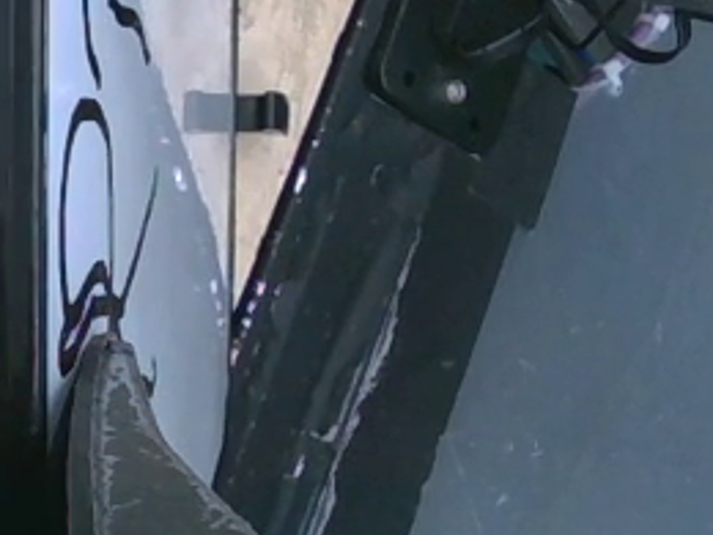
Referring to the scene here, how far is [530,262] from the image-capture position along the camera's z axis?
531 millimetres

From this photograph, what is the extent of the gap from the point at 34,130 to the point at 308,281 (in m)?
0.34

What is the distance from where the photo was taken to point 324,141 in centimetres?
44.9

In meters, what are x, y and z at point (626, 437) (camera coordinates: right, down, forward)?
(0.118, 0.076, 0.585)

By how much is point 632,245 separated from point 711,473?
131mm

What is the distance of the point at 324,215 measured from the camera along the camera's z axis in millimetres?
452

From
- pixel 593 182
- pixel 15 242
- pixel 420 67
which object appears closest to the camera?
pixel 15 242

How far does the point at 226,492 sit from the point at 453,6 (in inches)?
8.21

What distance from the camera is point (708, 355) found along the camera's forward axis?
2.042ft

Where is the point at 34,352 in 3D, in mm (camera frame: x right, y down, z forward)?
(-30, 8, 109)

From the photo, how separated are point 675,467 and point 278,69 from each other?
0.30 metres

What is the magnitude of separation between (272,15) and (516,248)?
0.512ft

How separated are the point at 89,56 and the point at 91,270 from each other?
0.079 ft

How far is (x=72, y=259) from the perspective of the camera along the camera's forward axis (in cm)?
12.1

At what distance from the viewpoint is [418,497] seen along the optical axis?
0.50 meters

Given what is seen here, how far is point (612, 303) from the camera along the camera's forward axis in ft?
1.87

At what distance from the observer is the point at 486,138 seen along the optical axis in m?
0.50

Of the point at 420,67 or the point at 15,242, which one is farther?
the point at 420,67

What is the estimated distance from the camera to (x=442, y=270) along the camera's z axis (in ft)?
1.62

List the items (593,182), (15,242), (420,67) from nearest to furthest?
(15,242) < (420,67) < (593,182)

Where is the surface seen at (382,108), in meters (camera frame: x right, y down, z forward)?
(0.008, -0.062, 0.467)
